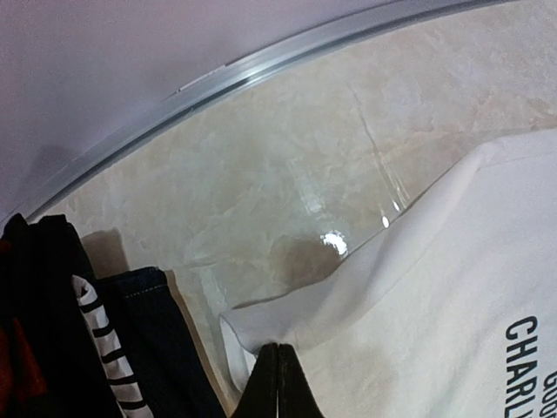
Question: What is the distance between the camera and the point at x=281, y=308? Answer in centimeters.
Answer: 18.1 centimeters

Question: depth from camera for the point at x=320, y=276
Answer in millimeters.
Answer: 182 millimeters

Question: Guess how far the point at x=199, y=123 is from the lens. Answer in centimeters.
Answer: 21.5 centimeters

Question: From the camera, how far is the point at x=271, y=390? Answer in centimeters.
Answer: 6.6 centimeters

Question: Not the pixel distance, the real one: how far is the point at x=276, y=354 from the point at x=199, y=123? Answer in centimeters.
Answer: 18.0 centimeters

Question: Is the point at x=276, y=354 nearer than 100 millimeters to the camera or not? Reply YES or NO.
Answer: YES

